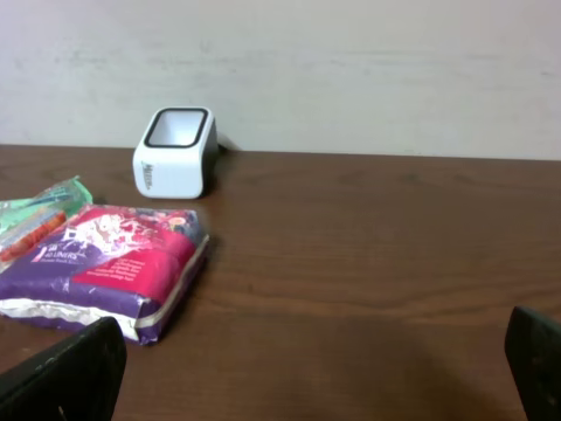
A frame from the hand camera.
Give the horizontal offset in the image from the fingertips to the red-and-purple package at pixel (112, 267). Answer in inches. left: 5.9 in
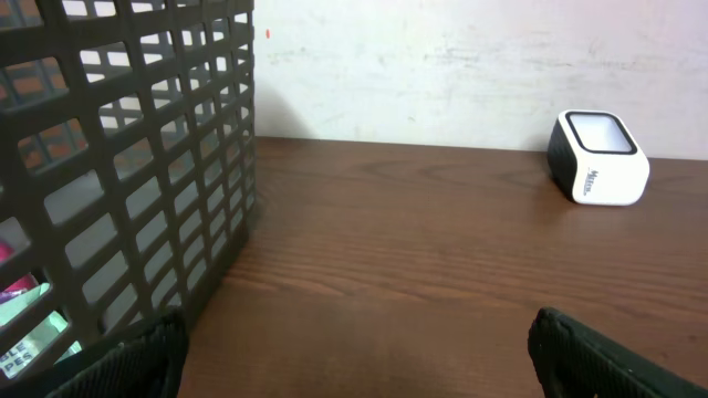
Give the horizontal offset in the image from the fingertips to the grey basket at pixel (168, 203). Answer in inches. left: 4.4 in
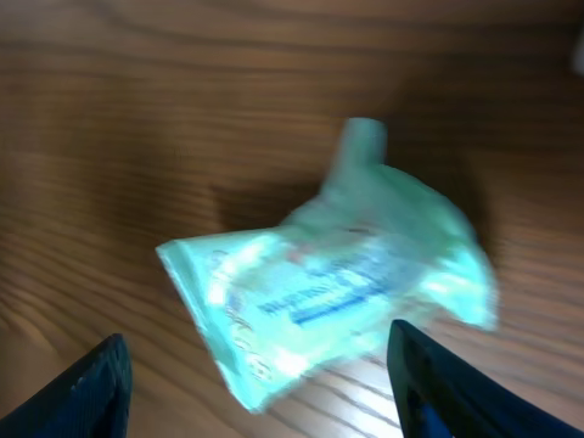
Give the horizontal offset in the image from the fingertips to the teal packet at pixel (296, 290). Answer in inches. right: 0.7 in
